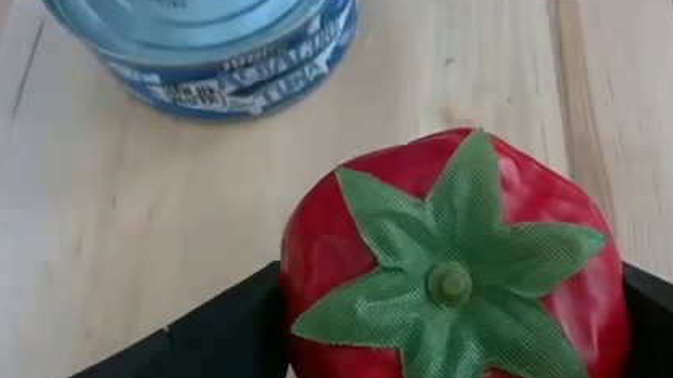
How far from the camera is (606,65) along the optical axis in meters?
0.157

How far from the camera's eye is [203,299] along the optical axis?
0.470 ft

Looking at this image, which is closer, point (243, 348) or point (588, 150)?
point (243, 348)

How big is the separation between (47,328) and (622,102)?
0.572ft

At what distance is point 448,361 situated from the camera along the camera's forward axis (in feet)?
0.240

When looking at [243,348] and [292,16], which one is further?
[292,16]

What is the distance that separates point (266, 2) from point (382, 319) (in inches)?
3.84

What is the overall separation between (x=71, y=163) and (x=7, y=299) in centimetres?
4.0

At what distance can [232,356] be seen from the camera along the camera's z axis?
0.075 metres

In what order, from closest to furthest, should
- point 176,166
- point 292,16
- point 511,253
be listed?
1. point 511,253
2. point 292,16
3. point 176,166

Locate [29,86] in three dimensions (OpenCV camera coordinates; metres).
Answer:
(-0.093, -0.031, 0.174)

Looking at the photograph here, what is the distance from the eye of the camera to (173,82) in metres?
0.141

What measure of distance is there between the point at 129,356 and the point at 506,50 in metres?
0.139

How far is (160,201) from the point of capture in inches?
6.11

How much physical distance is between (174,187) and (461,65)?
93mm

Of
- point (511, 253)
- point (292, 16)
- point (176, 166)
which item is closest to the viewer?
point (511, 253)

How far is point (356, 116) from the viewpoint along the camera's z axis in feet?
0.521

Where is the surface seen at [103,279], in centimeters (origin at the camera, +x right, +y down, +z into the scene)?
(-6.1, 2.4, 14.8)

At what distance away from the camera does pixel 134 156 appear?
16.1 centimetres

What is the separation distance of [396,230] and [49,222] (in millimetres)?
117

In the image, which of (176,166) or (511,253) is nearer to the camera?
(511,253)

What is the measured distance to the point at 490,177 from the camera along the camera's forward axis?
81 millimetres

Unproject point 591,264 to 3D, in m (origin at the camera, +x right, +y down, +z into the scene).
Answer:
(0.039, 0.012, 0.076)
